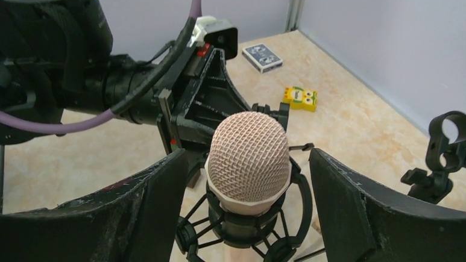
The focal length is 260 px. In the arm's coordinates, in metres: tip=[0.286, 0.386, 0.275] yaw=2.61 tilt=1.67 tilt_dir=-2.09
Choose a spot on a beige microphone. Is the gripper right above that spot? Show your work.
Beige microphone: at (247, 167)
Where the gripper would land: (248, 155)
Error right in the image ≈ -0.001 m
Error up in the image ≈ -0.016 m
Image right, in the arm's axes = (cos(yaw), sin(yaw)) = (cos(2.61), sin(2.61)) = (-0.862, 0.507)
Image up, in the arm's axes = (-sin(yaw), cos(yaw)) = (-0.507, -0.862)
Move = error right × image right + error up × image up = -0.001 × (-0.862, 0.507) + (-0.016) × (-0.507, -0.862) = (0.009, 0.013) m
Target = tip + move = (0.286, 0.386) + (0.009, 0.013) = (0.295, 0.399) m
Distance to move = √(0.009² + 0.013²) = 0.016 m
Lined up (within 0.02 m)? 0.016 < 0.02, so yes
